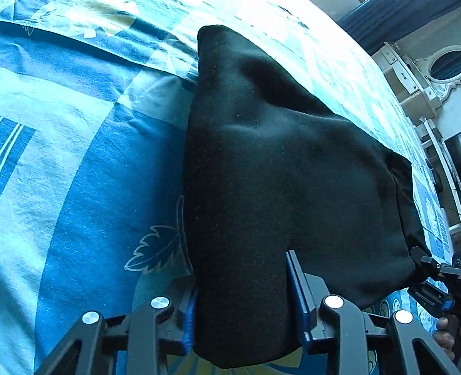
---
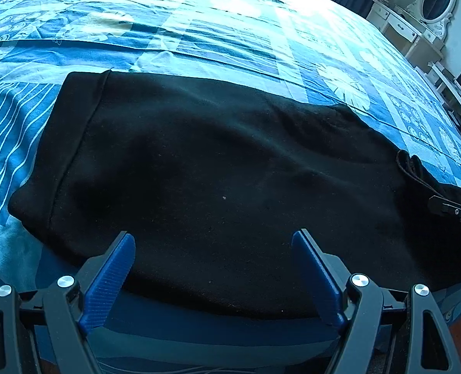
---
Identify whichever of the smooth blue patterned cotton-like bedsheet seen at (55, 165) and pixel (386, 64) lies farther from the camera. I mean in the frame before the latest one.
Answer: pixel (386, 64)
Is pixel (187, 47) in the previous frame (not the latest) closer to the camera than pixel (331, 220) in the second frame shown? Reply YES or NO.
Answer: NO
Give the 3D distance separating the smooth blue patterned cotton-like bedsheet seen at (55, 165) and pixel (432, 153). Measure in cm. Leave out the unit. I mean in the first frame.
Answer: 240.6
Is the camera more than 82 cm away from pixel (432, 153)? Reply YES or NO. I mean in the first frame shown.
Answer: YES
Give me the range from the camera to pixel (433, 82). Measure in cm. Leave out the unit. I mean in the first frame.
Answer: 178.9
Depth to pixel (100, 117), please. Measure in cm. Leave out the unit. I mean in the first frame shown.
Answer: 13.9
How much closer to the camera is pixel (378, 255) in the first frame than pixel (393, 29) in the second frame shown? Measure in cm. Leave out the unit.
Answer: 155.3
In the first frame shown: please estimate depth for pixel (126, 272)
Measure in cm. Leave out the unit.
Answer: 11.1
